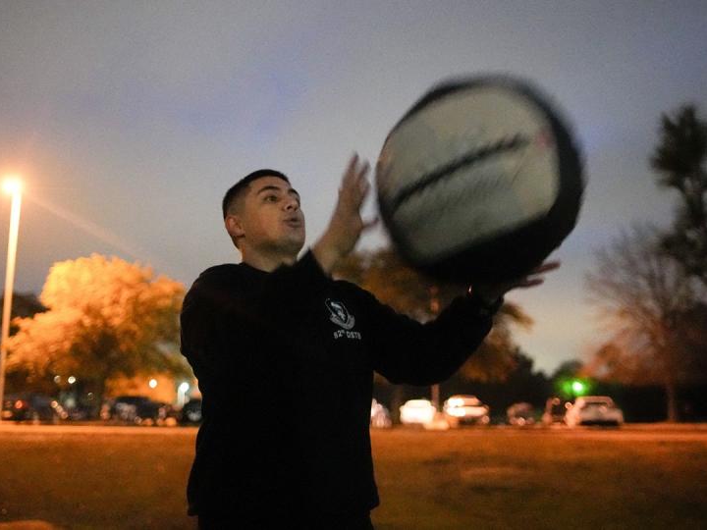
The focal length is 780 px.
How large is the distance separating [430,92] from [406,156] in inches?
10.7

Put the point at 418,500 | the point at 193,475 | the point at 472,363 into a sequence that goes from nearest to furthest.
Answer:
the point at 193,475, the point at 418,500, the point at 472,363

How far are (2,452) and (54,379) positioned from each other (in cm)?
2767

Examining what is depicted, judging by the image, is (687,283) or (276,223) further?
(687,283)

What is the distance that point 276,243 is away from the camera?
8.90 ft

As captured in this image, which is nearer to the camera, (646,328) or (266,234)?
(266,234)

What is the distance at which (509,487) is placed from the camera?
10.1 m

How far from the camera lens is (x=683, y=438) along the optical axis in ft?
53.3

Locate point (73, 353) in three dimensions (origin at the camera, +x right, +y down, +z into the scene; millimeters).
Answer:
(-10909, 3457, 30523)

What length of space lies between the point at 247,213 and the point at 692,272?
8.89m

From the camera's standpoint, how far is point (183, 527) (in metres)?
7.93

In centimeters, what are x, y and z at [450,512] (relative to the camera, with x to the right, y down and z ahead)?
(110, 282, 881)

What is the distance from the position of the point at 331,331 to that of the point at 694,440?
15044 mm

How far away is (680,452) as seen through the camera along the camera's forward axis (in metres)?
13.3

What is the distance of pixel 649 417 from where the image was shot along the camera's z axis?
43.6 m

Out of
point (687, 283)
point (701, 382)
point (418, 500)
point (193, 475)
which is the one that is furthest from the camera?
point (701, 382)

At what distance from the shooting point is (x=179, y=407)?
113 ft

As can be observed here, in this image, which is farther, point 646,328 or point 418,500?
point 646,328

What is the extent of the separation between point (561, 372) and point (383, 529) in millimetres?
52710

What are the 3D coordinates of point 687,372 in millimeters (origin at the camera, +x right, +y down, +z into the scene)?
(15727, 5054, 36213)

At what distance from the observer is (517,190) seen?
8.83 feet

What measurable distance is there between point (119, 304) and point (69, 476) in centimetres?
2148

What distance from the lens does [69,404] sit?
47.8 m
